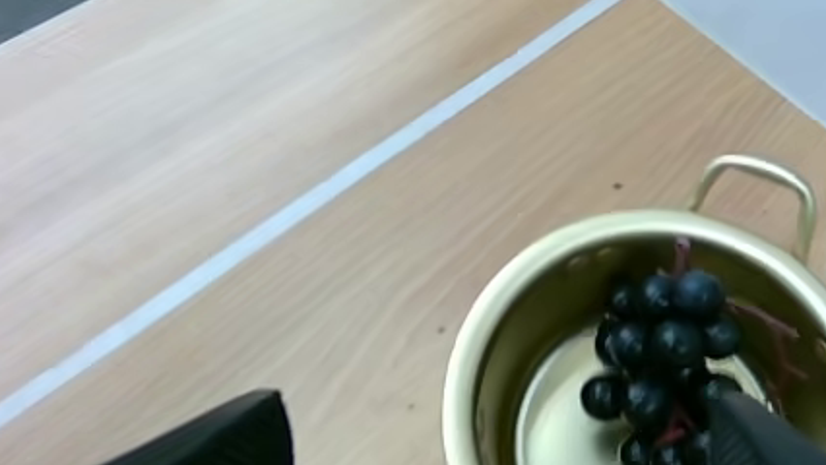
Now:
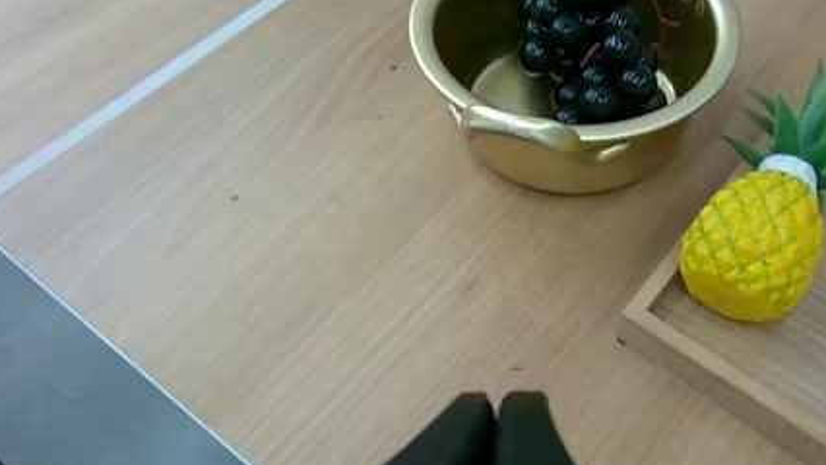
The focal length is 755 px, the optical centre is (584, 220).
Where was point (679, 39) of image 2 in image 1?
[805, 390]
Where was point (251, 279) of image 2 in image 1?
out of view
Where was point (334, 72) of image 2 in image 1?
[371, 323]
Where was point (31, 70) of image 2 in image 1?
[43, 257]
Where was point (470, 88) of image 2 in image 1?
[526, 387]
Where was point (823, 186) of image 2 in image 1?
out of view
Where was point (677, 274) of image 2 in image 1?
out of view
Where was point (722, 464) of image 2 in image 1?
out of view
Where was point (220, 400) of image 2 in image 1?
out of view
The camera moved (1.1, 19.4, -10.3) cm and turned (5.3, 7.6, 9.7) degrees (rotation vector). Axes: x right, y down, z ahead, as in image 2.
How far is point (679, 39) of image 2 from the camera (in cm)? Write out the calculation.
Same point in image 1: (805, 390)
Lens distortion: small
With the camera's turn undone = (805, 390) rotated by (-5.3, -7.6, -9.7) degrees = (735, 427)
Shift in y = 427 - 39 = 388 px
Pixels from centre = 427 - 220 = 207 px
Depth = (focal length * move down - pixels from centre * move ahead) / shift = (755 * 19.4 - 207 * (-10.3)) / 388 = (14647 - (-2132.1)) / 388 = 16779.1 / 388 = 43.2 cm
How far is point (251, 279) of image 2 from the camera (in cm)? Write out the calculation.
Same point in image 1: out of view, so can't triangulate
Depth by eye ≈ 36.6 cm
